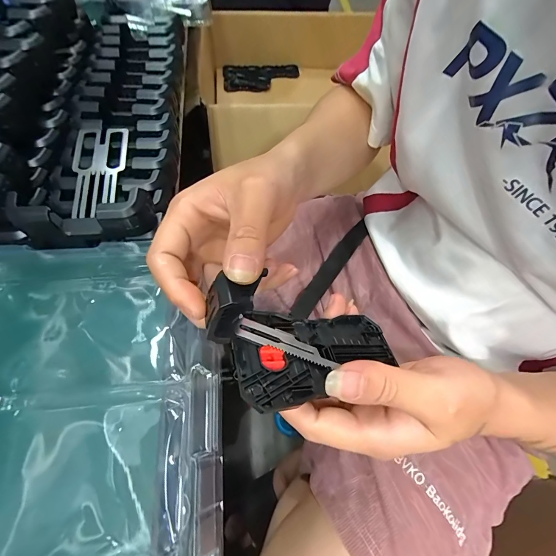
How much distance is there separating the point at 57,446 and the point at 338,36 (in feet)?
3.860

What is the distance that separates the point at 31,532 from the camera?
0.693ft

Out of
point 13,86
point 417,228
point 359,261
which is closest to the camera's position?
point 13,86

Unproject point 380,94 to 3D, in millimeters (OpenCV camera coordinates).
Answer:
(96, -171, 296)

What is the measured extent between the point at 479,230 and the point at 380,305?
0.138 metres

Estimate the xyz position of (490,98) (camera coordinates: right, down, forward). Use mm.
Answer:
(148, -125, 222)

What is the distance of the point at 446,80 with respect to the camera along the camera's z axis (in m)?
0.249

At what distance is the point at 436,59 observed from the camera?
9.51 inches

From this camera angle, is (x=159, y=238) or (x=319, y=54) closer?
(x=159, y=238)

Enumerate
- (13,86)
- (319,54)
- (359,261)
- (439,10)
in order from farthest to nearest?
(319,54) → (359,261) → (13,86) → (439,10)

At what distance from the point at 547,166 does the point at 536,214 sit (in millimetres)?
37

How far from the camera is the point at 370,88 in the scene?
297 millimetres

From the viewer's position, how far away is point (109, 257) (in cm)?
25.1

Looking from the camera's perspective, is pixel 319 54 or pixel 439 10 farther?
pixel 319 54

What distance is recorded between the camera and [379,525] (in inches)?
10.38

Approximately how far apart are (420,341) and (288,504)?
0.263m

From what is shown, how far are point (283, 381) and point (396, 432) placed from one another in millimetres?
63

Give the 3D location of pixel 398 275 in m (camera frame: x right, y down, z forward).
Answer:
(0.141, -0.003, 0.372)

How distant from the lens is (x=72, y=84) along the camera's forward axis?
1.060ft

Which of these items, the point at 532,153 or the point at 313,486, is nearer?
the point at 532,153

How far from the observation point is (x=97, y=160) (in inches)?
10.79

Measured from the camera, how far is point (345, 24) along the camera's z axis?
95.0cm

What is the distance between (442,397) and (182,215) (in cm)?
16.8
